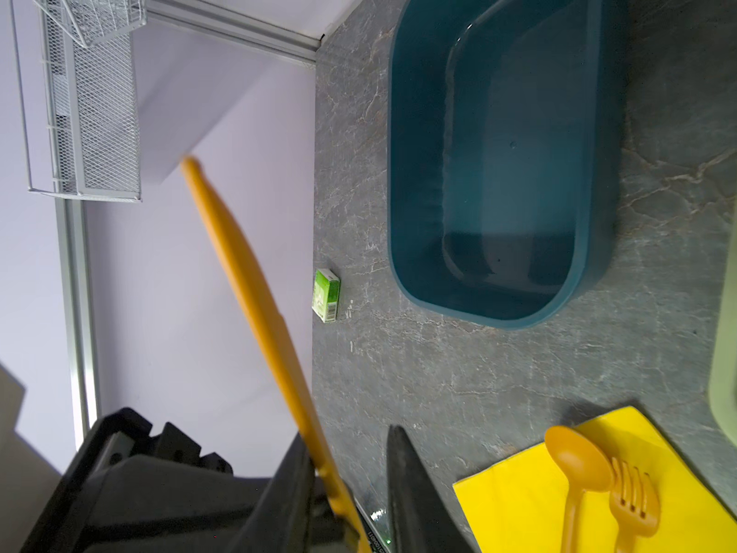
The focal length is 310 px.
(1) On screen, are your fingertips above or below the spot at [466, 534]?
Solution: above
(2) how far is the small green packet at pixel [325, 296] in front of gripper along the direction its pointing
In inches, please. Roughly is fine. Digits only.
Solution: 15
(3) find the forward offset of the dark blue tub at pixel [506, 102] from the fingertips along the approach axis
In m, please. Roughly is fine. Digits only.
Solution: 0.21
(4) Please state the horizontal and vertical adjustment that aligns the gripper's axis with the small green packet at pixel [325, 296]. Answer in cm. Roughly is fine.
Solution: left by 4, down by 19
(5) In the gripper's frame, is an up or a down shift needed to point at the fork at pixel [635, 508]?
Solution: down
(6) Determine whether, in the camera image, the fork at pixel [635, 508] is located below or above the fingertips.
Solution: below
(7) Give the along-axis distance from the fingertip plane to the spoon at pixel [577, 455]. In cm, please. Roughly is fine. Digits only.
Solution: 7
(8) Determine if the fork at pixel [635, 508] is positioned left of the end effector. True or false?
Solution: false
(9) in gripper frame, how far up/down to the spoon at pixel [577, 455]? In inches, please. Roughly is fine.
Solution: down by 4
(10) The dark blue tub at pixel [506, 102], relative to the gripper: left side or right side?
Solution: right
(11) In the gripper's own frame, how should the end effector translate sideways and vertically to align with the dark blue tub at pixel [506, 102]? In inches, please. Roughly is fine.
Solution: right by 5, up by 3
